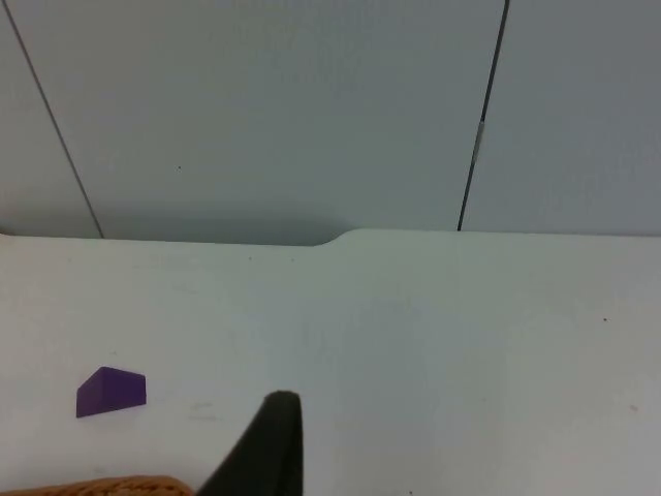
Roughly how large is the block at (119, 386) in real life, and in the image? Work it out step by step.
Real span ≈ 5.9 cm
Edges: (77, 395), (144, 381)
Span in the image = √((144 - 77)² + (395 - 381)²) = 68 px
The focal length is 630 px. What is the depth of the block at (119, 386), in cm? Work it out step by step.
Depth = focal length · real span / span in the image = 630 · 5.9 / 68 = 54.7 cm
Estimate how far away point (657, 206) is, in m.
0.639
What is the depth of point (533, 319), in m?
0.611
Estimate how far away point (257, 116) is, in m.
0.587
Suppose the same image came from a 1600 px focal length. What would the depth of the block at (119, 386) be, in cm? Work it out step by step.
Depth = focal length · real span / span in the image = 1600 · 5.9 / 68 = 138.8 cm
